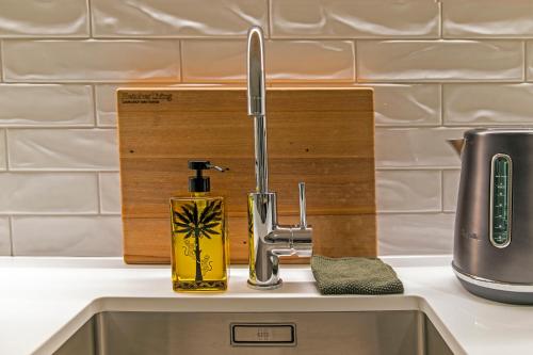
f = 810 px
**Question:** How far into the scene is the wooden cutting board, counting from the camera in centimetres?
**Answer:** 126.7cm

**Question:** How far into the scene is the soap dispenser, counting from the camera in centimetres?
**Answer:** 114.4cm

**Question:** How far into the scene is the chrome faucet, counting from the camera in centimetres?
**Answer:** 115.4cm

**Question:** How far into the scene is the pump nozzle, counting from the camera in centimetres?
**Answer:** 115.1cm

